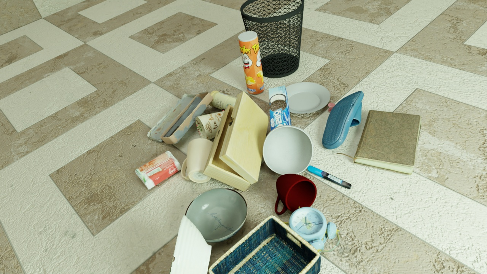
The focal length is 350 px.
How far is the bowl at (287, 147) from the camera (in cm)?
93.3
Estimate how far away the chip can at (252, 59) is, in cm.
118.7
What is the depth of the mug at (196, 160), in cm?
97.7
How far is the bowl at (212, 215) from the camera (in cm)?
83.3
